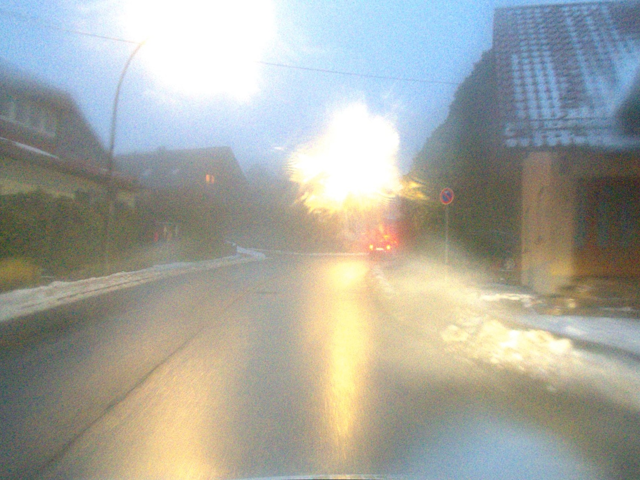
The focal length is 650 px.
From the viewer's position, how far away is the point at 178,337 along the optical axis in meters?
9.61

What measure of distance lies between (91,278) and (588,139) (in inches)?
554

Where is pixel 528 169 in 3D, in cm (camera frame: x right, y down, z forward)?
(624, -201, 1924)

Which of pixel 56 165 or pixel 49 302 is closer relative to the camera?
pixel 49 302

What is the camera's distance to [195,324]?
1112 cm

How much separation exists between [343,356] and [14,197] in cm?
1152

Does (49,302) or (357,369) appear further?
(49,302)

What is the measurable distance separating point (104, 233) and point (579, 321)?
1469 centimetres

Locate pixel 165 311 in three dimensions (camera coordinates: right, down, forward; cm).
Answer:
(-304, 133, 1275)

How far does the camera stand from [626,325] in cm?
1015

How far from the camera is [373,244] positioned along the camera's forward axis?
157ft

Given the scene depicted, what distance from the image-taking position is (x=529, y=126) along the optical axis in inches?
477

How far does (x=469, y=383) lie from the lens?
23.4ft

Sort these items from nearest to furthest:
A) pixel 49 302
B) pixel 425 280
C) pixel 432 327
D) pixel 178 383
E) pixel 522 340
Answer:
pixel 178 383 → pixel 522 340 → pixel 432 327 → pixel 49 302 → pixel 425 280

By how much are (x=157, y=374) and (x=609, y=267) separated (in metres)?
10.1

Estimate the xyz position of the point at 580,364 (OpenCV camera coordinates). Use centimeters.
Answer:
(288, 131, 711)

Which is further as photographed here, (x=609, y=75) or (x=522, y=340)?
(x=609, y=75)

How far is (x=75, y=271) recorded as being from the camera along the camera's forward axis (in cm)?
1846

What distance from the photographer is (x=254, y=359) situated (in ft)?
26.9

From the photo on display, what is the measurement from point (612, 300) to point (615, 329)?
7.89ft

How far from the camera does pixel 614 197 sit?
13442 mm

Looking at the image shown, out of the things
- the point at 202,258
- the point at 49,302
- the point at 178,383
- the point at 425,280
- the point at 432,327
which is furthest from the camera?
the point at 202,258

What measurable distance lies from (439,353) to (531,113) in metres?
6.05
